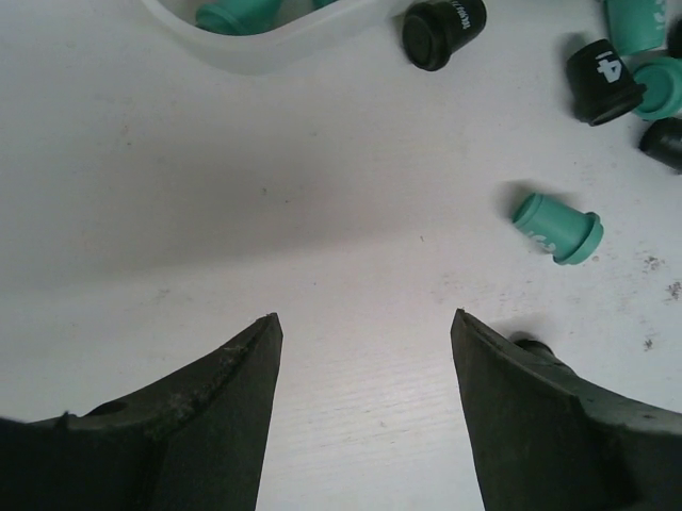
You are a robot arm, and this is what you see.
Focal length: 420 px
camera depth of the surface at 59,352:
9.4in
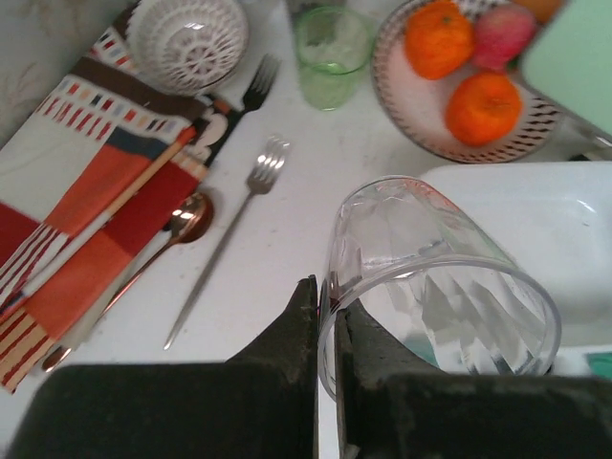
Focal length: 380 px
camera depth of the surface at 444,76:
15.4in
